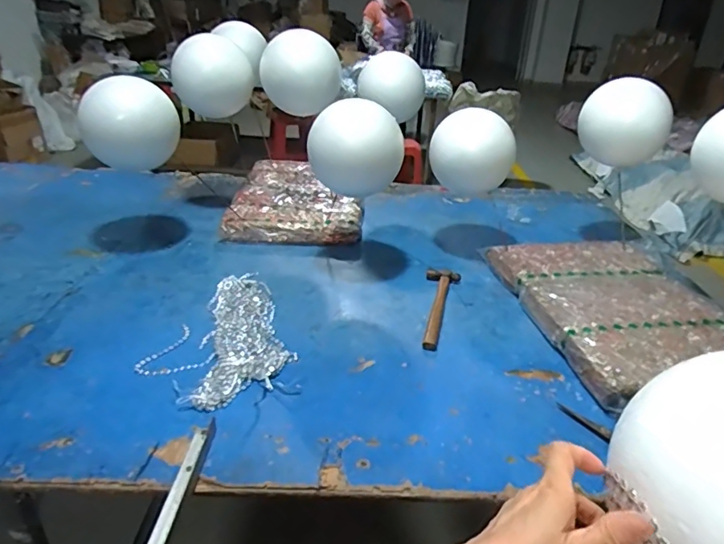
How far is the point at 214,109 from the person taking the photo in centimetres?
145.4

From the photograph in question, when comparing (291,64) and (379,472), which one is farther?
(291,64)

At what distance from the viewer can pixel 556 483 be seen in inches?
12.72

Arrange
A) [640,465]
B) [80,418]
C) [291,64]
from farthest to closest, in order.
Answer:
[291,64] > [80,418] > [640,465]

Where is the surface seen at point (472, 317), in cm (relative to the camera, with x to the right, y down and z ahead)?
(22.6, 9.2, 101.6)

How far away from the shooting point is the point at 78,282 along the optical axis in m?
1.11

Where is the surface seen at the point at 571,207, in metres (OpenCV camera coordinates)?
(0.692, -0.214, 1.619)

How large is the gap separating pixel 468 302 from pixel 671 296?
0.41 metres

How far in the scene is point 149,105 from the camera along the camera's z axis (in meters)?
1.09

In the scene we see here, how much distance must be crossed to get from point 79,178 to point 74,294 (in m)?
0.84

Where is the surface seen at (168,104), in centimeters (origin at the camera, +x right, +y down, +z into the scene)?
(-43.0, -37.3, 111.8)

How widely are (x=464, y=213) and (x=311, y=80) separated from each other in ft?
2.04

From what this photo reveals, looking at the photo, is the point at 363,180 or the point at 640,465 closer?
the point at 640,465

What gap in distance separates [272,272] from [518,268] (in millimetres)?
562

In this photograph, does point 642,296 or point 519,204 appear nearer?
point 642,296

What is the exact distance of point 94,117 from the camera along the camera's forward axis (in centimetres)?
104.6

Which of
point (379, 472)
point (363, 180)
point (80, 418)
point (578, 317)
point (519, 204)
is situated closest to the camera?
point (379, 472)

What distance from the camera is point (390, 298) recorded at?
105.2 cm

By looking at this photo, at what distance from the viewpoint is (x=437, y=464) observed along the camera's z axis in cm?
68.3

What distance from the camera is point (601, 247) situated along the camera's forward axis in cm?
119.7

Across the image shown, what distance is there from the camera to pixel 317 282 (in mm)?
1129

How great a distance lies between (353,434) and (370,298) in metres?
0.38

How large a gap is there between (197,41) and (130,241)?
1.760 feet
